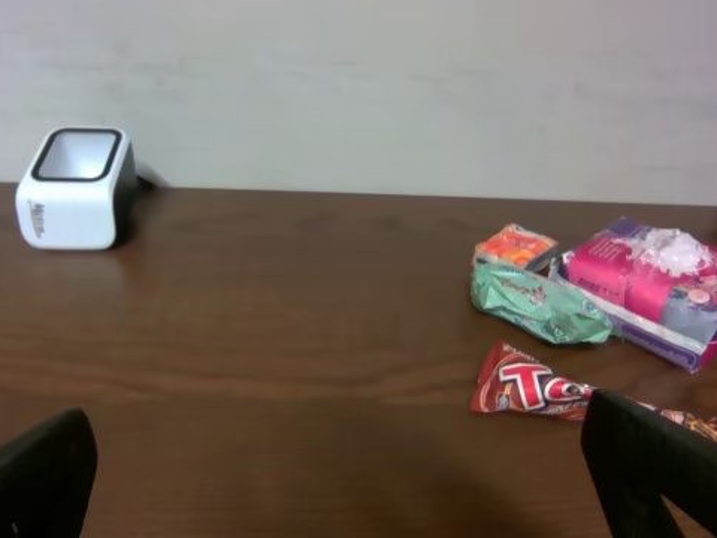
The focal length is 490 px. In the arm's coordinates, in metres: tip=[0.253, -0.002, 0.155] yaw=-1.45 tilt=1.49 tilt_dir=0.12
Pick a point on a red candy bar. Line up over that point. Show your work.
Red candy bar: at (519, 386)
Where the gripper would land: below the image
Gap right in the image ≈ 0.127 m
Gap up in the image ≈ 0.167 m
Image right, in the arm's axes = (cos(yaw), sin(yaw)) = (cos(-1.45), sin(-1.45)) = (0.121, -0.993)
Image up, in the arm's axes = (-sin(yaw), cos(yaw)) = (0.993, 0.121)
Move = gap right * image right + gap up * image up = 0.127 * (0.121, -0.993) + 0.167 * (0.993, 0.121) = (0.181, -0.106) m
Target = tip + move = (0.253, -0.002) + (0.181, -0.106) = (0.434, -0.108) m
Length of the move = sqrt(0.181^2 + (-0.106)^2) = 0.210 m
Lined up before the move (within 0.02 m)? 0.210 >= 0.02, so no
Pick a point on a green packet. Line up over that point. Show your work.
Green packet: at (548, 308)
Where the gripper would land: below the image
Gap right in the image ≈ 0.177 m
Gap up in the image ≈ 0.249 m
Image right, in the arm's axes = (cos(yaw), sin(yaw)) = (cos(-1.45), sin(-1.45)) = (0.121, -0.993)
Image up, in the arm's axes = (-sin(yaw), cos(yaw)) = (0.993, 0.121)
Move = gap right * image right + gap up * image up = 0.177 * (0.121, -0.993) + 0.249 * (0.993, 0.121) = (0.269, -0.146) m
Target = tip + move = (0.253, -0.002) + (0.269, -0.146) = (0.522, -0.148) m
Length of the move = sqrt(0.269^2 + (-0.146)^2) = 0.306 m
Lined up before the move (within 0.02 m)? 0.306 >= 0.02, so no
